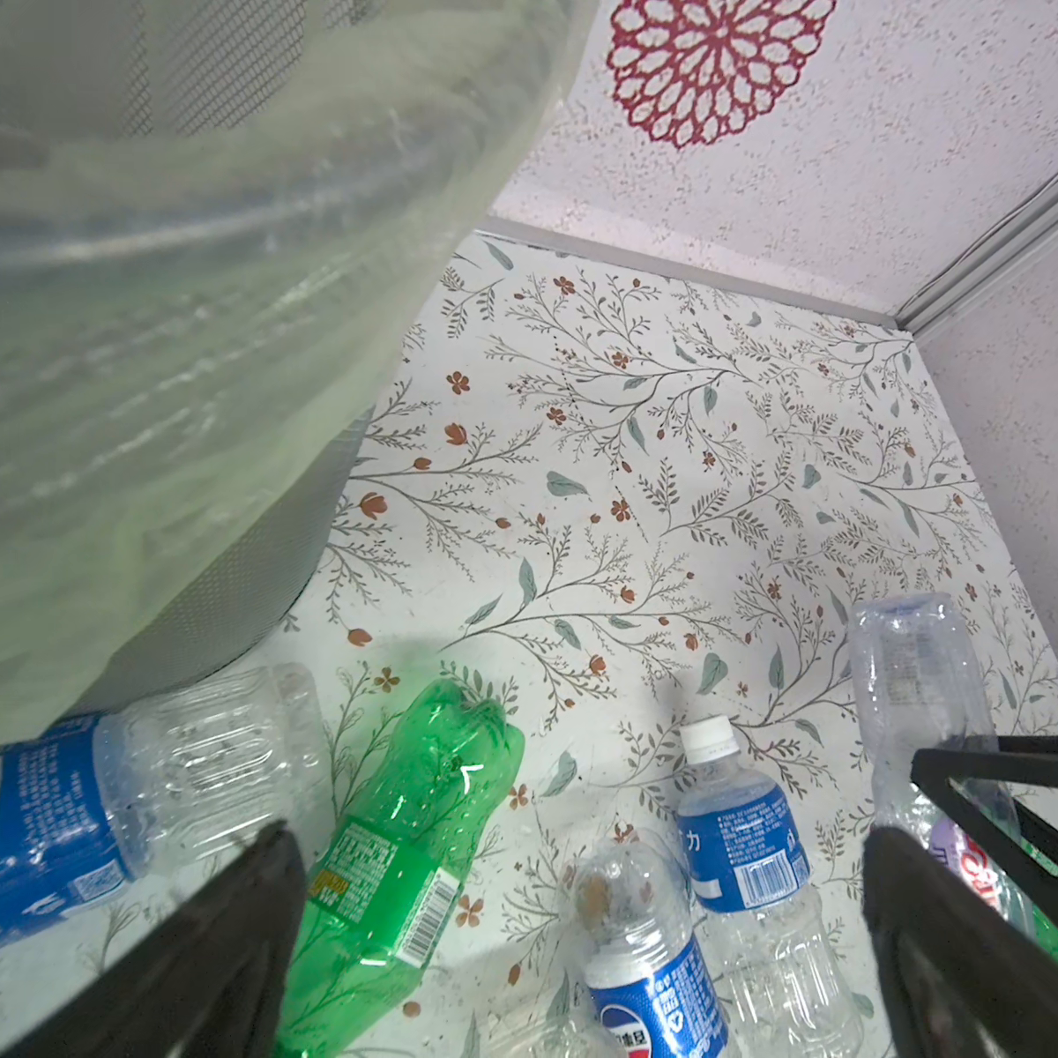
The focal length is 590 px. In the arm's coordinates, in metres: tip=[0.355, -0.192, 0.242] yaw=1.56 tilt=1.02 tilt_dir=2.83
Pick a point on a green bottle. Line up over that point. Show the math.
Green bottle: at (391, 872)
Spot straight below the gripper: (411, 857)
Gap right in the image ≈ -0.007 m
Gap up in the image ≈ -0.005 m
Image right, in the arm's axes = (cos(yaw), sin(yaw)) = (cos(1.56), sin(1.56)) = (0.011, 1.000)
Image up, in the arm's axes = (-sin(yaw), cos(yaw)) = (-1.000, 0.011)
Move = gap right × image right + gap up × image up = -0.007 × (0.011, 1.000) + (-0.005) × (-1.000, 0.011) = (0.005, -0.007) m
New position = tip + move = (0.355, -0.192) + (0.005, -0.007) = (0.360, -0.199) m
Distance to move = √(0.005² + (-0.007)²) = 0.009 m
Lined up before the move (within 0.02 m)? 0.009 < 0.02, so yes
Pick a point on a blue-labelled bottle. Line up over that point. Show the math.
Blue-labelled bottle: at (767, 942)
Spot straight below the gripper: (411, 857)
Gap right in the image ≈ 0.175 m
Gap up in the image ≈ -0.036 m
Image right, in the arm's axes = (cos(yaw), sin(yaw)) = (cos(1.56), sin(1.56)) = (0.011, 1.000)
Image up, in the arm's axes = (-sin(yaw), cos(yaw)) = (-1.000, 0.011)
Move = gap right × image right + gap up × image up = 0.175 × (0.011, 1.000) + (-0.036) × (-1.000, 0.011) = (0.038, 0.175) m
New position = tip + move = (0.355, -0.192) + (0.038, 0.175) = (0.393, -0.017) m
Distance to move = √(0.038² + 0.175²) = 0.179 m
Lined up before the move (within 0.02 m)? 0.179 ≥ 0.02, so no
